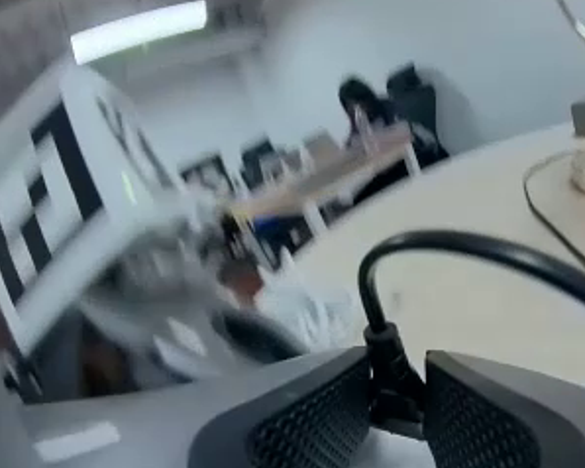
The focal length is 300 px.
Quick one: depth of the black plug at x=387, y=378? It's roughly 10.1 cm from the lens.
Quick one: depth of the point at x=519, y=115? It's roughly 118.4 cm from the lens.
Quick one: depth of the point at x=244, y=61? It's roughly 345.8 cm from the lens.
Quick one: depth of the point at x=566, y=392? It's roughly 5.3 cm from the lens.
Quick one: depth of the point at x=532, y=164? It's roughly 36.1 cm from the lens.
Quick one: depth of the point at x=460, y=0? It's roughly 117.3 cm from the lens.
